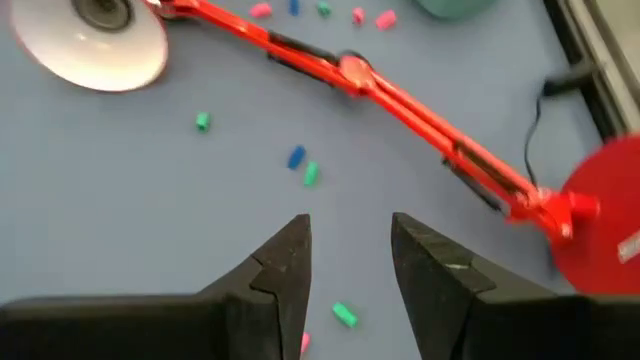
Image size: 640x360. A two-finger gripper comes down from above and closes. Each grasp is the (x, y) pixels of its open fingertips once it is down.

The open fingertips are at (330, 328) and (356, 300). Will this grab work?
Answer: Yes

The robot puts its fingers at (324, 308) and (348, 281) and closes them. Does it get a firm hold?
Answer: No

